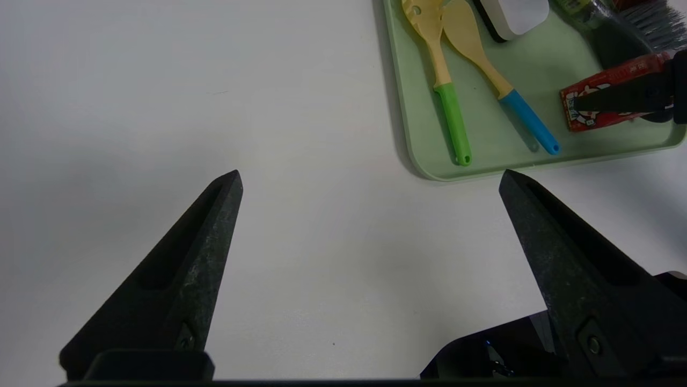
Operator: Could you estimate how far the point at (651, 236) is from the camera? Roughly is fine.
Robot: I'd say 39 cm.
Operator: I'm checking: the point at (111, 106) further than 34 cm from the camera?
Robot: No.
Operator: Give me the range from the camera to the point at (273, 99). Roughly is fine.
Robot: Estimated at 28 cm.
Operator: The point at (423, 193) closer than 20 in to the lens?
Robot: Yes.
